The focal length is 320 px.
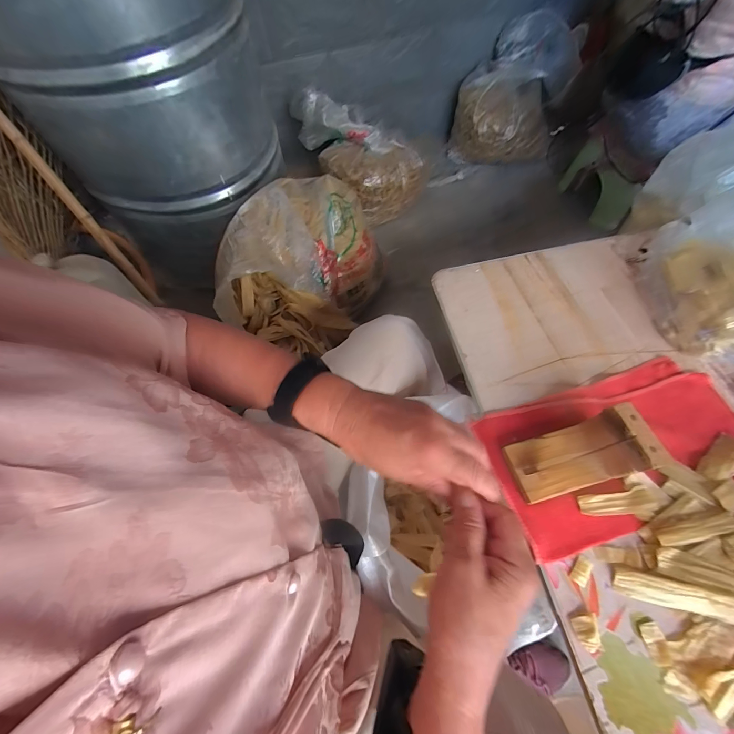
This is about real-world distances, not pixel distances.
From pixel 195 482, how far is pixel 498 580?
20.1 centimetres

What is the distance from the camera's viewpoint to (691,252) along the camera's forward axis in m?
0.420

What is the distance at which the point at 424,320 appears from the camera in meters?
1.102

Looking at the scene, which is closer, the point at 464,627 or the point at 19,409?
the point at 19,409

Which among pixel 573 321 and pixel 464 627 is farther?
pixel 573 321

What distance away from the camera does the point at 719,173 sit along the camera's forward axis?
64.2 centimetres

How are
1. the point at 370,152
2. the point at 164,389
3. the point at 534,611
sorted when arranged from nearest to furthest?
the point at 164,389
the point at 534,611
the point at 370,152

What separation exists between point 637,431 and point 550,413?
0.302 feet

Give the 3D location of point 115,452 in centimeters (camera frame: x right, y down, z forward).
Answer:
(-12.1, 4.1, 15.4)

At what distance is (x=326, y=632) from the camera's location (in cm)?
22.9

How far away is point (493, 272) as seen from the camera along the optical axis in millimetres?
491

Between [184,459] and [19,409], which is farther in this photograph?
[184,459]

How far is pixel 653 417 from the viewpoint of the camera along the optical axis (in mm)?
369

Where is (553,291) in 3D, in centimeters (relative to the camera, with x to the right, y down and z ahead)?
(27.3, -11.1, 46.9)

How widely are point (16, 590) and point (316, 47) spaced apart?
5.159 feet

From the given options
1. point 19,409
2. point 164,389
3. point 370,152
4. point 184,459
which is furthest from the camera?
point 370,152

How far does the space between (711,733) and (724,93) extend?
4.293 ft

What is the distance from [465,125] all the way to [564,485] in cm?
149.8

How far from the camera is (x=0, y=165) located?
81.0 centimetres

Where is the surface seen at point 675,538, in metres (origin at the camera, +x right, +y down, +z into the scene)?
(0.290, 0.161, 0.301)

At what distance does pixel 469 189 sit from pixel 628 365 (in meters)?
1.244

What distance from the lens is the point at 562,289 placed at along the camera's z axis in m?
0.466

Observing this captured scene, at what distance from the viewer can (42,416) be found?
0.133 metres
